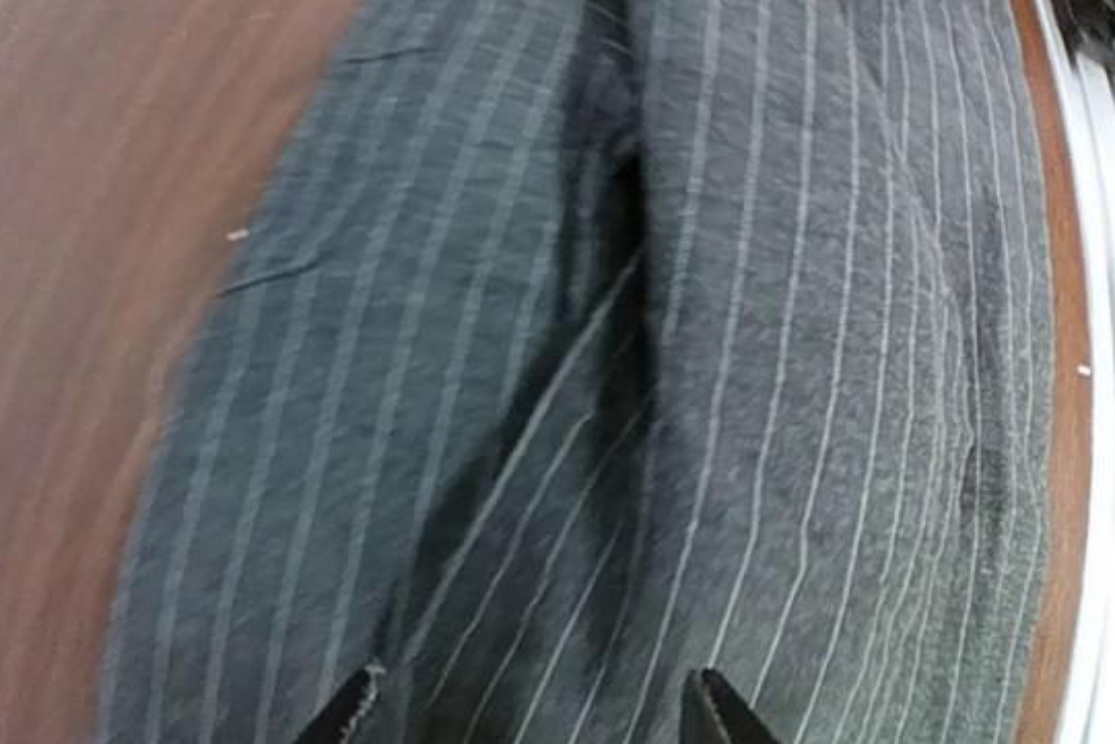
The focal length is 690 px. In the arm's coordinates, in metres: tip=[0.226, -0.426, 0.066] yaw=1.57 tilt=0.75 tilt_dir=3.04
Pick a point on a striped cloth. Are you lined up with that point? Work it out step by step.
Striped cloth: pixel (782, 242)
Where the gripper would land, going straight down: (518, 663)
Offset right in the image: about 0.050 m
Offset up in the image: about 0.082 m
Image right, in the arm's axes = (cos(yaw), sin(yaw)) = (cos(1.57), sin(1.57)) = (0.001, 1.000)
Image up, in the arm's axes = (-sin(yaw), cos(yaw)) = (-1.000, 0.001)
Move = offset right * image right + offset up * image up = 0.050 * (0.001, 1.000) + 0.082 * (-1.000, 0.001) = (-0.082, 0.050) m
Target = tip + move = (0.226, -0.426) + (-0.082, 0.050) = (0.144, -0.376) m
Distance to move = sqrt((-0.082)^2 + 0.050^2) = 0.096 m
Lined up (within 0.02 m)? 0.096 >= 0.02, so no
